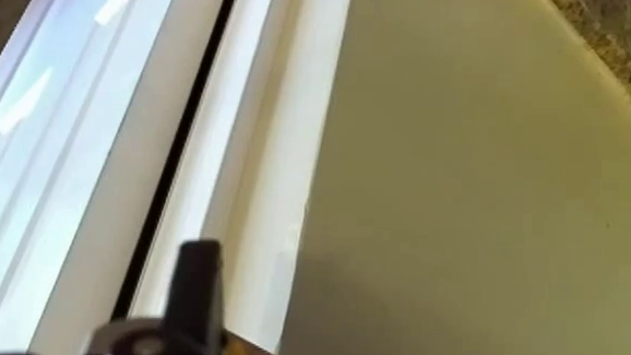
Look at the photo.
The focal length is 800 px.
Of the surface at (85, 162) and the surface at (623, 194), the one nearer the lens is the surface at (85, 162).
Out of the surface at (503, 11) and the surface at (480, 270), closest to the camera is the surface at (480, 270).
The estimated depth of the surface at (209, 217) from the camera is 38.3 centimeters.
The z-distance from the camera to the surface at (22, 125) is 76.2 centimeters.
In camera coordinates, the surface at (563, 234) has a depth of 53.0 centimeters.
